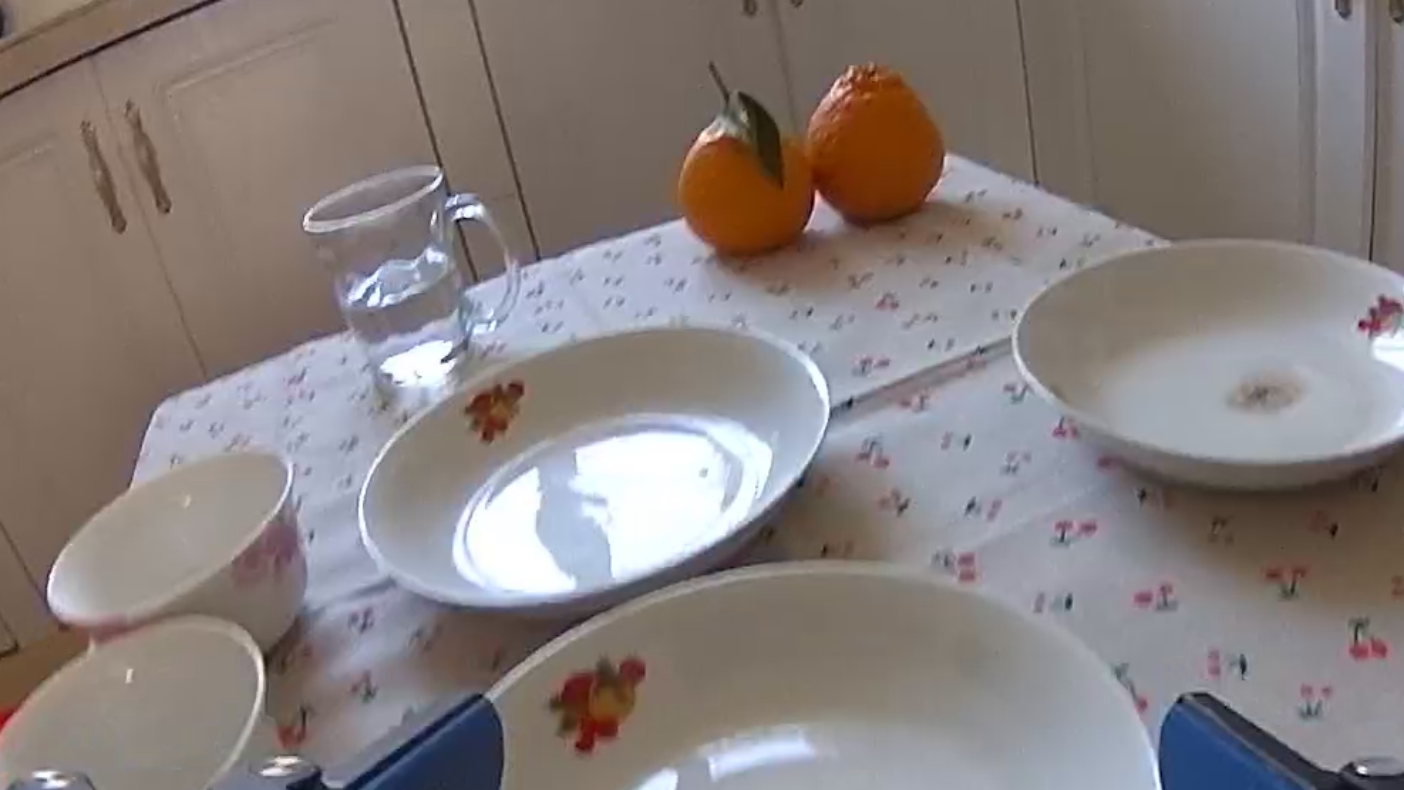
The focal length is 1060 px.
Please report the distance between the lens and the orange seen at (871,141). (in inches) 23.3 in
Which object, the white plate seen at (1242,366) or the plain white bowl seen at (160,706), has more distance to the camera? the white plate
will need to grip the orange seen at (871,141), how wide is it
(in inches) 3.3 in
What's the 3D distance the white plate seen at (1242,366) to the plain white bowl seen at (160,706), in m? 0.418 m
